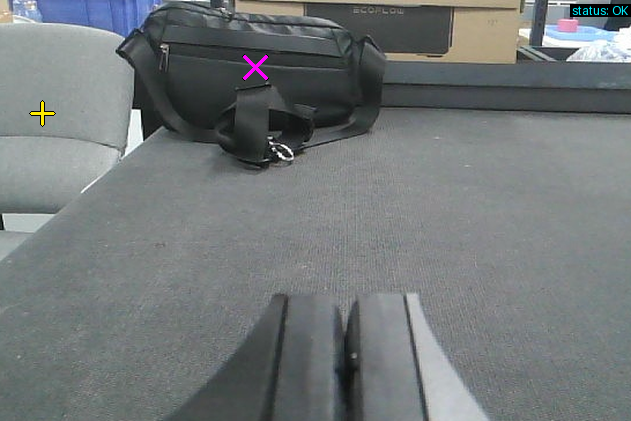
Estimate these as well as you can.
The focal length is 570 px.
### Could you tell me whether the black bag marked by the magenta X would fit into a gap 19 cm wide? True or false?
False

